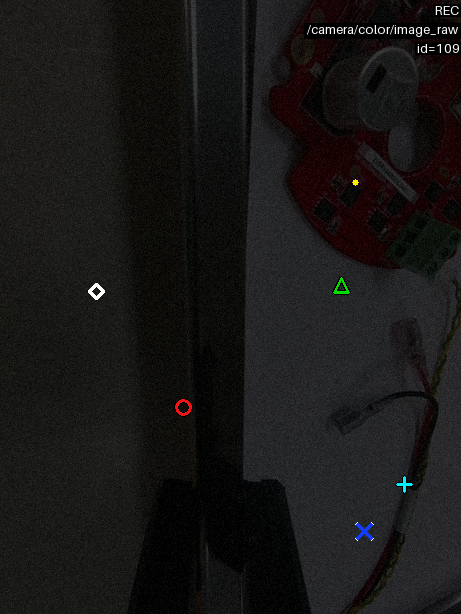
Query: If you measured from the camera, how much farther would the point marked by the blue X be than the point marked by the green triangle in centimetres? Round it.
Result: 5
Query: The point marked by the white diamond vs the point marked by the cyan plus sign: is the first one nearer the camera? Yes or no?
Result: Yes.
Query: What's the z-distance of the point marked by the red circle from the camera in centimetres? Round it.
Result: 12
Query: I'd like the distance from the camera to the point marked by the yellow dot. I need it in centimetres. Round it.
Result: 11
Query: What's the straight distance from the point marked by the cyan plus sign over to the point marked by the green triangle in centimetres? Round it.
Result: 11
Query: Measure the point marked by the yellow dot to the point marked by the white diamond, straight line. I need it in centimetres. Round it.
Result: 8
